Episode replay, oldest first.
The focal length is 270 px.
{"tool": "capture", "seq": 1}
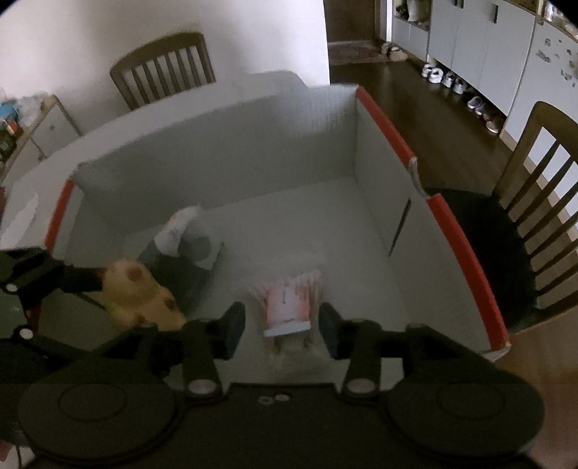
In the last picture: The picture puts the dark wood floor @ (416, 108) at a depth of 151.9 cm.
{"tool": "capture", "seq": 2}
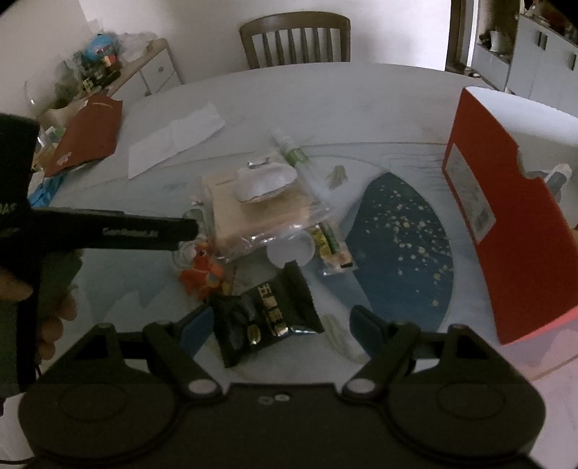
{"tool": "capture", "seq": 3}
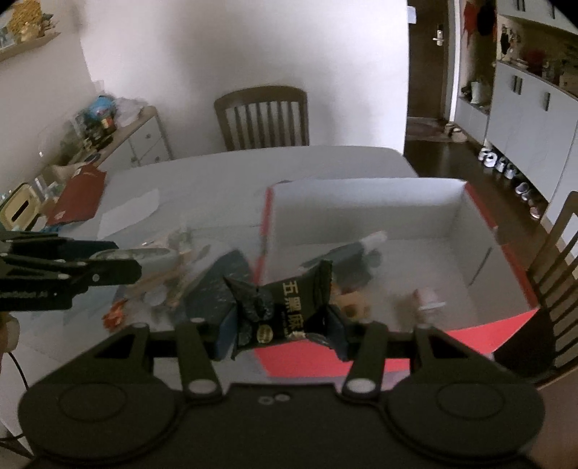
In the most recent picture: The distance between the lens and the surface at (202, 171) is 62.2 cm.
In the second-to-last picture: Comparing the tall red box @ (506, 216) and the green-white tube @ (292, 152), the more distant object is the green-white tube.
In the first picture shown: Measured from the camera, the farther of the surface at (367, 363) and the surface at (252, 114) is the surface at (252, 114).
